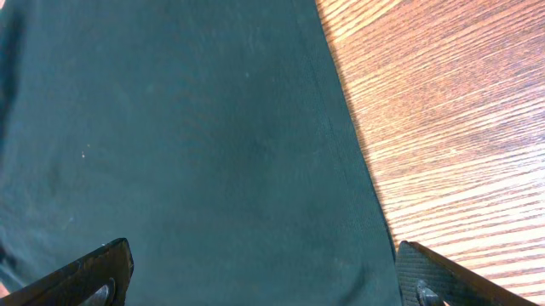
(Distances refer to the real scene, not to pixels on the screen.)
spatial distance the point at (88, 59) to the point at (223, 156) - 18.0 cm.
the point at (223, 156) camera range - 23.5 cm.
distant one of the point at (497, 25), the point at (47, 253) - The point at (47, 253).
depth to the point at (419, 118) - 17.1 cm.
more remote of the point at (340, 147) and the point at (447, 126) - The point at (340, 147).
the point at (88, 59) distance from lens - 27.8 cm.
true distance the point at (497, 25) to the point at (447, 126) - 5.8 cm.
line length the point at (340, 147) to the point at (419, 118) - 5.3 cm.
